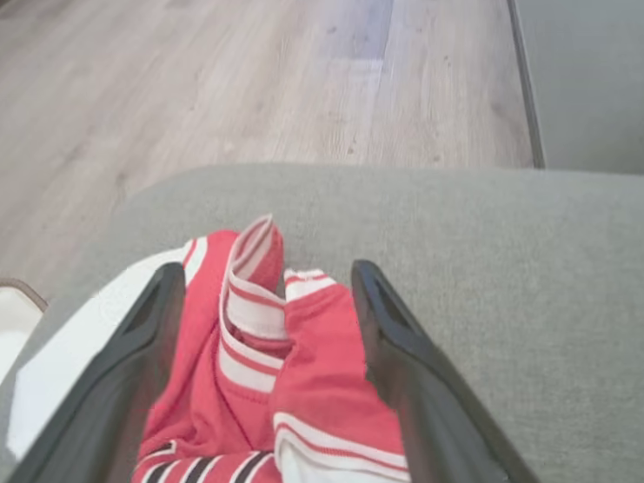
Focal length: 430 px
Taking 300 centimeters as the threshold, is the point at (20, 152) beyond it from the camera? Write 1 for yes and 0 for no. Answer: 0
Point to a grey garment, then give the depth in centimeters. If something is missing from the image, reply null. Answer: null
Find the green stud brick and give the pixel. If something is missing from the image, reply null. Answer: null
